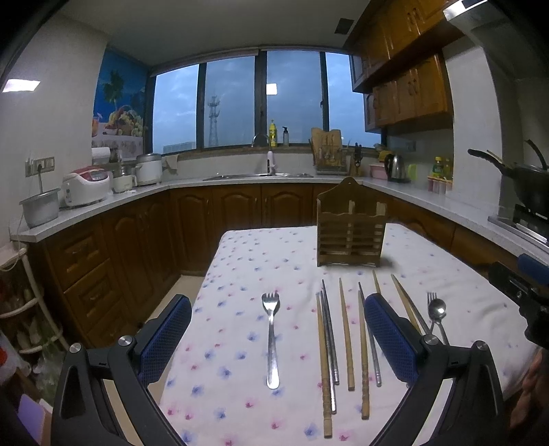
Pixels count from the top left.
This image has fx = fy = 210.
measured distance the lone fork near (271,336) to the tablecloth near (240,260) (cm) ... 24.7
viewer distance to pixel (271,366) (cm) ... 21.9
camera range to the lone fork near (271,336) (cm) ... 26.8
measured depth of the tablecloth near (240,260) (cm) ... 48.9
depth of pixel (233,363) (cm) ... 22.2
lens-to-pixel (224,189) distance (cm) ... 145.4
pixel (169,213)/pixel (255,375) farther from lens ... pixel (169,213)
